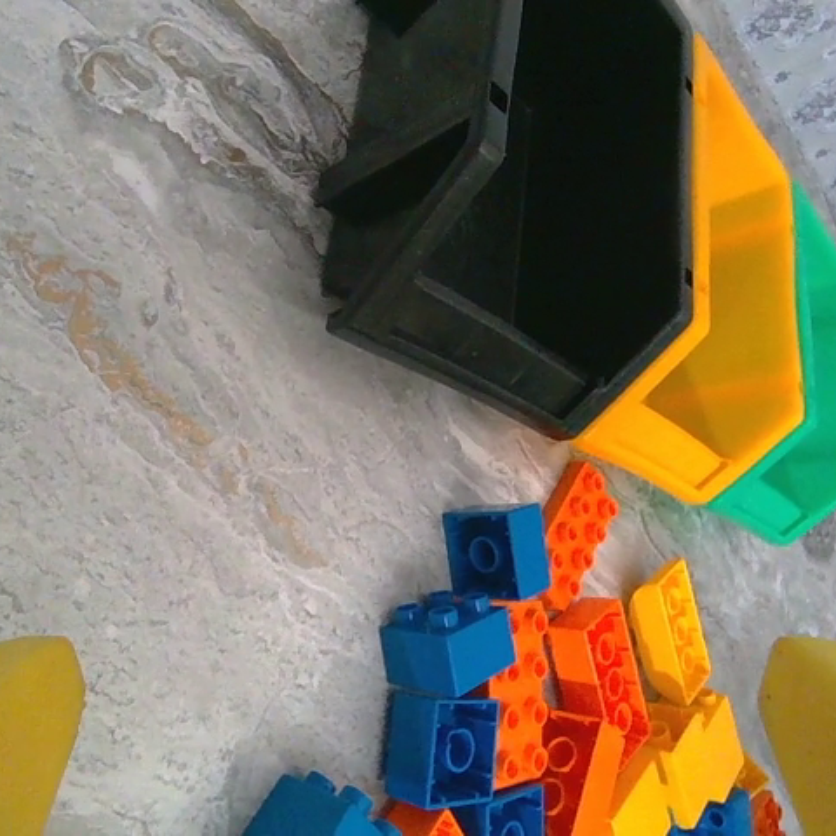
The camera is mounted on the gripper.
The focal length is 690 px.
L/R offset to the blue brick @ x=439, y=739 from the tips?
right by 0.7 cm

Is the black container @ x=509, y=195 right of the gripper or left of it?
Options: left | right
right

From fingertips to the blue lego @ x=446, y=645, what's the distance?
Options: 5.6 cm | 12.1 cm
12.1 cm

Relative to the claw's center line in the wrist camera, how far up or down is the black container?
Options: down by 2.9 cm | up by 2.9 cm
up by 2.9 cm

